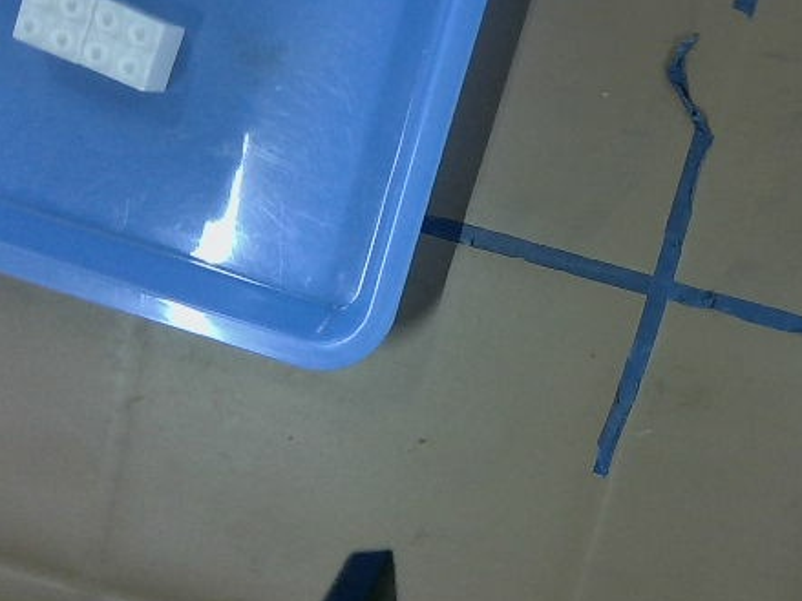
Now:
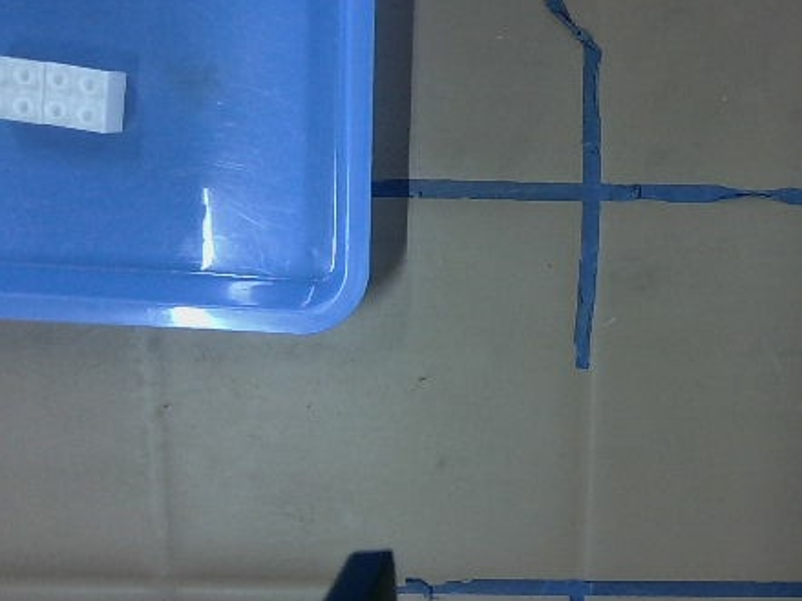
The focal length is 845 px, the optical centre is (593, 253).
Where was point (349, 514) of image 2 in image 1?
[305, 564]
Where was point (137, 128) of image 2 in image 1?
[182, 93]
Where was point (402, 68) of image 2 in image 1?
[489, 101]
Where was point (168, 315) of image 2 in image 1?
[163, 308]
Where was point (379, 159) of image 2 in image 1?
[437, 194]
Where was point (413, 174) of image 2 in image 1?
[470, 219]
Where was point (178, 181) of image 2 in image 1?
[210, 161]
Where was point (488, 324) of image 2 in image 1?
[510, 401]
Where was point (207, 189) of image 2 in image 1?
[240, 177]
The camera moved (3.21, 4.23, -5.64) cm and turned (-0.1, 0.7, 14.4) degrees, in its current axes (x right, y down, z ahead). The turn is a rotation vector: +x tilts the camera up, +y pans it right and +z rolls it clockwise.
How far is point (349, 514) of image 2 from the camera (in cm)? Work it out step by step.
Match in image 1: (305, 564)
Lens distortion: small
Corrected for the turn = (305, 564) rotated by (0.1, -0.7, -14.4) degrees = (380, 627)
Disparity in y = 627 - 514 = 113 px
Pixels from centre = 627 - 253 = 374 px
Depth = (focal length * move down - pixels from centre * move ahead) / disparity = (845 * 4.23 - 374 * (-5.64)) / 113 = (3574.35 - (-2109.36)) / 113 = 5683.71 / 113 = 50.3 cm
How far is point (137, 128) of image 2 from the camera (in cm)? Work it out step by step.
Match in image 1: (182, 93)
Lens distortion: small
Corrected for the turn = (182, 93) rotated by (0.1, -0.7, -14.4) degrees = (142, 200)
Disparity in y = 200 - 128 = 72 px
Pixels from centre = 200 - 253 = -53 px
Depth = (focal length * move down - pixels from centre * move ahead) / disparity = (845 * 4.23 - (-53) * (-5.64)) / 72 = (3574.35 - 298.92) / 72 = 3275.43 / 72 = 45.5 cm
